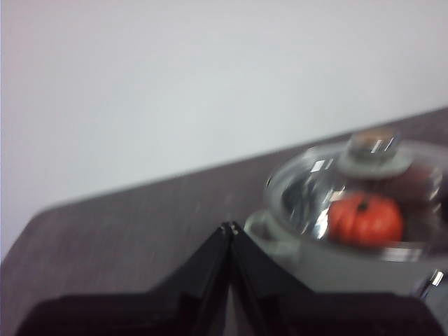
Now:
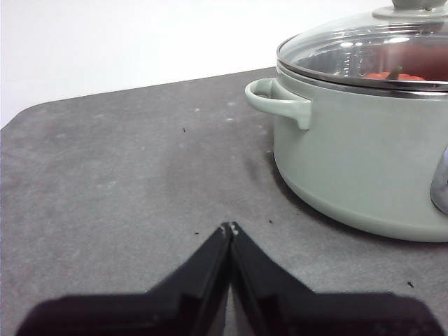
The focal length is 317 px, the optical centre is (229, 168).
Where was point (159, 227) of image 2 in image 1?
out of view
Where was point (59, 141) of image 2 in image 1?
[73, 253]
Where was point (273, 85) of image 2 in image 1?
[265, 222]
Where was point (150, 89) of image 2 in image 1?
[152, 185]
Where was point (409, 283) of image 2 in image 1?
out of view
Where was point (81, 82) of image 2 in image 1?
[89, 185]
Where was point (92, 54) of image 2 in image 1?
[99, 161]
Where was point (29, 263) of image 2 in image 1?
out of view
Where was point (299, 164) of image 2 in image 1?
hidden
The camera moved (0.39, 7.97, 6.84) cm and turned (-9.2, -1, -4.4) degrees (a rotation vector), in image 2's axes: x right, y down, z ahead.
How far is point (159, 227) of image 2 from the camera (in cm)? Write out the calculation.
Same point in image 1: out of view, so can't triangulate
Depth ~ 31.6 cm
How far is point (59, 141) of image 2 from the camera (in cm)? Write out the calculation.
Same point in image 1: (73, 253)
Lens distortion: small
With the camera's turn undone = (73, 253) rotated by (9.2, 1, 4.4) degrees = (80, 188)
Shift in y = 188 - 141 = 47 px
Pixels from centre = 188 - 168 = 20 px
Depth = (focal length * move down - pixels from centre * move ahead) / shift = (317 * 7.97 - 20 * 6.84) / 47 = (2526.49 - 136.8) / 47 = 2389.69 / 47 = 50.8 cm
